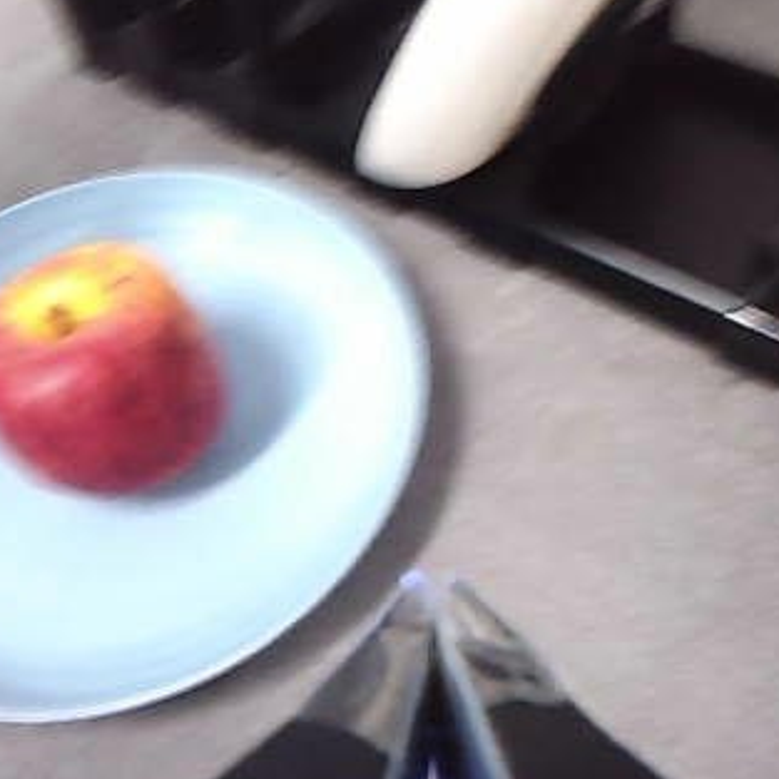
breadth of the apple = 6.4 cm
the apple distance to camera = 30.7 cm
